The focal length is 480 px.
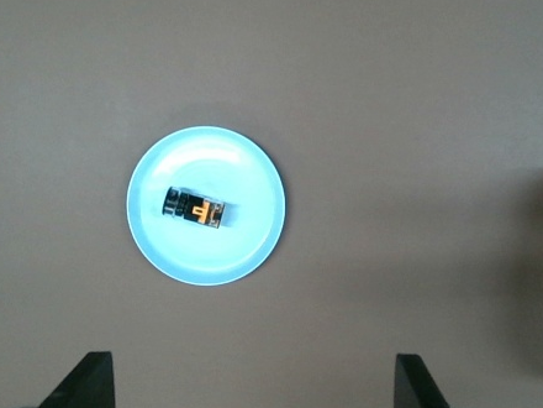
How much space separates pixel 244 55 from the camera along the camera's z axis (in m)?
0.563

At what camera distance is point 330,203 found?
0.568 meters

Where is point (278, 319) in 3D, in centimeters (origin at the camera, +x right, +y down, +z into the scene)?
(0.8, 14.0, 58.1)

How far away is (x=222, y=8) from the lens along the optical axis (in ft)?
1.840

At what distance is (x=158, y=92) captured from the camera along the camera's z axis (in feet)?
1.877

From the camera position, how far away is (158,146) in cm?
56.1

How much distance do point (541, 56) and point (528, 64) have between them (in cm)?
1.7

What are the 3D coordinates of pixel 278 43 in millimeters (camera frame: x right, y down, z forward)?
(8, -188, 560)

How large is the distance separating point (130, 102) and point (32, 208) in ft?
0.583

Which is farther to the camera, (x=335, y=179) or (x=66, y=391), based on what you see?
(x=335, y=179)

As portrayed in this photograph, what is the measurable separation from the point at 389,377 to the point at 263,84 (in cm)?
38.3

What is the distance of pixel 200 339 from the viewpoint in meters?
0.588

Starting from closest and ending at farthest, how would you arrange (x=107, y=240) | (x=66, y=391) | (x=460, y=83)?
(x=66, y=391), (x=460, y=83), (x=107, y=240)

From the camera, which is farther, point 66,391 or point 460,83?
point 460,83

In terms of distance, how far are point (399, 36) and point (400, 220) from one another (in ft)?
0.707

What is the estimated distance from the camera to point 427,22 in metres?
0.548

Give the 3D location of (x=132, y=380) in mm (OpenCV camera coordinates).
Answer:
(-172, 218, 596)

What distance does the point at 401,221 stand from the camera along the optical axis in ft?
1.853

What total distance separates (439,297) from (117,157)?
0.422 m

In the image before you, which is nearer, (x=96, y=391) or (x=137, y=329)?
(x=96, y=391)

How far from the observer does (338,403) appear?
58.3 cm

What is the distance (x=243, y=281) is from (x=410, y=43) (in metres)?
0.342

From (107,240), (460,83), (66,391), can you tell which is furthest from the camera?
(107,240)
